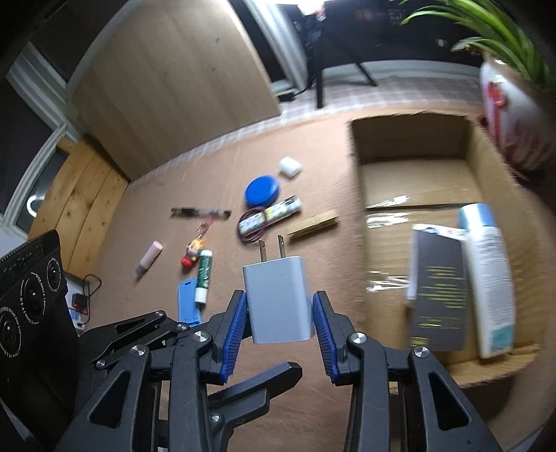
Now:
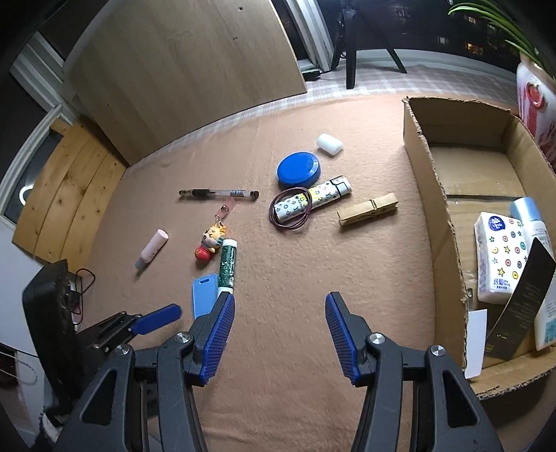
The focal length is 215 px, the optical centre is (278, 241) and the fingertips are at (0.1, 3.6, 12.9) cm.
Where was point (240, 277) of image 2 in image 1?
[213, 281]
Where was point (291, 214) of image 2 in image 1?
[251, 230]
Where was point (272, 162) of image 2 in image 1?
[244, 184]
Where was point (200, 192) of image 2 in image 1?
[188, 210]
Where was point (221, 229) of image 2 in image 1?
[200, 242]
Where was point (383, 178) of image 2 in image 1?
[331, 195]
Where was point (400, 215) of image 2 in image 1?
[341, 228]
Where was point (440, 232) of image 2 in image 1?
[366, 243]
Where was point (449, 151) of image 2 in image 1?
[402, 163]
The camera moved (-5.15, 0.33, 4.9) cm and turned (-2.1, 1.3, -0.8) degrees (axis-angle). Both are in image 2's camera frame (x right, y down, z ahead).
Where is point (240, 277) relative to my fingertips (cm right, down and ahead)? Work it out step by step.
Same point in image 1: (213, 281)
Lens distortion: too large to triangulate
Depth ≈ 21.7 cm
Right of the camera ≈ -3.9 cm
Down from the camera ≈ 3.8 cm
From the fingertips = (right, down, depth) - fingertips = (-3.9, 3.8, 21.7) - (0.1, 3.6, 12.9) = (-4.0, 0.2, 8.8) cm
Between the fingers? no
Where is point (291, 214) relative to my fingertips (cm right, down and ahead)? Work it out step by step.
Same point in image 1: (251, 230)
Lens distortion: small
Corrected for the turn = (251, 230) rotated by (2.1, -1.3, 0.8) degrees = (246, 222)
Parallax in x = 246 - 291 = -45 px
Pixels from centre = 246 - 278 = -32 px
Depth = (focal length × move right - pixels from centre × move ahead) / parallax = (215 × (-5.15) - (-32) × 4.9) / (-45) = (-1107.25 - (-156.8)) / (-45) = -950.45 / (-45) = 21.1 cm
Right of the camera = (x - centre x) × depth / focal length = (291 - 278) × 21.1 / 215 = 1.3 cm
Down from the camera = (y - centre y) × depth / focal length = (214 - 241) × 21.1 / 215 = -2.6 cm
From the fingertips = (right, down, depth) - fingertips = (1.3, -2.6, 21.1) - (0.1, 3.6, 12.9) = (1.2, -6.2, 8.2) cm
Between the fingers? no
